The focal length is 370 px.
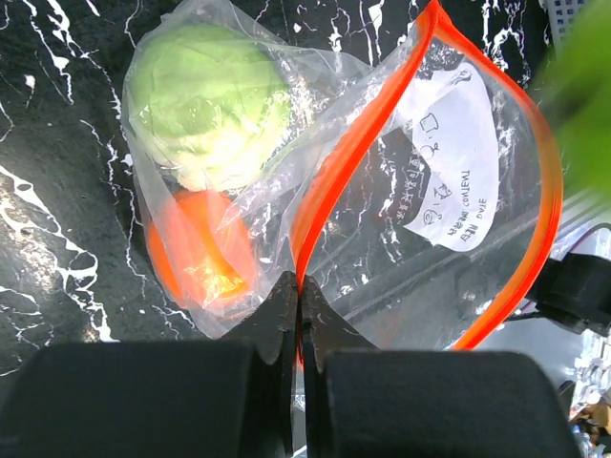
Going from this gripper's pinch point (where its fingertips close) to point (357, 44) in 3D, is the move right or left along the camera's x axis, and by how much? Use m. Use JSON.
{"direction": "right", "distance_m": 0.046}

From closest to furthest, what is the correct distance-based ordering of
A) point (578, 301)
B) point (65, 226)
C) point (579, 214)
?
1. point (65, 226)
2. point (578, 301)
3. point (579, 214)

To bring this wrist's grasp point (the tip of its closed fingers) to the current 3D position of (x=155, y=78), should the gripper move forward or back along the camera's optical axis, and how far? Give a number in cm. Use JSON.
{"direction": "forward", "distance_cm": 4.5}

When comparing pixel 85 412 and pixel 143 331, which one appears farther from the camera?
pixel 143 331

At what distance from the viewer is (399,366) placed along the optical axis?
0.113 ft

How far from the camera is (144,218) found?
27.7 centimetres

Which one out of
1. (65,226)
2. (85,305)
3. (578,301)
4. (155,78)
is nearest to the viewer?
(155,78)

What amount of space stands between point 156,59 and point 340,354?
0.678 feet

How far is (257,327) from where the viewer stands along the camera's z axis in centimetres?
9.2

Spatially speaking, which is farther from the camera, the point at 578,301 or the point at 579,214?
the point at 579,214

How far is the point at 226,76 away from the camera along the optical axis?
0.202 metres

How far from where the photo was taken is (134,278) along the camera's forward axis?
0.942 ft

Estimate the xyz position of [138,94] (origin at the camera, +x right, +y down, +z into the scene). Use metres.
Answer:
(-0.090, -0.074, 0.198)

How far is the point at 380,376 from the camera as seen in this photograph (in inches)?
1.33

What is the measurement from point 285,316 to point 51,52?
237mm

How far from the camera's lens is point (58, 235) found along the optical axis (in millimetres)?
254

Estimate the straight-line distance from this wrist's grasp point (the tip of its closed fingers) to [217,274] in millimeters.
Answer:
128

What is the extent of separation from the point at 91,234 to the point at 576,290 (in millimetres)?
488

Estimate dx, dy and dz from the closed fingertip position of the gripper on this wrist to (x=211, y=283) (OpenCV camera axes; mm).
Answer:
(-66, 17, 115)

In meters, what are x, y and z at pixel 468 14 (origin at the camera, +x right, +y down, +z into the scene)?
(0.164, -0.221, 0.374)

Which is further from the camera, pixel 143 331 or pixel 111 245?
pixel 143 331

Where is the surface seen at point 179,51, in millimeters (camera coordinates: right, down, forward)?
(-68, -96, 195)

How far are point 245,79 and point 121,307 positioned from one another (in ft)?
0.653

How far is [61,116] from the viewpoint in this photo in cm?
23.6

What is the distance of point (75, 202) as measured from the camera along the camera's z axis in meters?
0.254

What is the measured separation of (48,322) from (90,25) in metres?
0.205

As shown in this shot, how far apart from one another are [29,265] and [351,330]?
0.255m
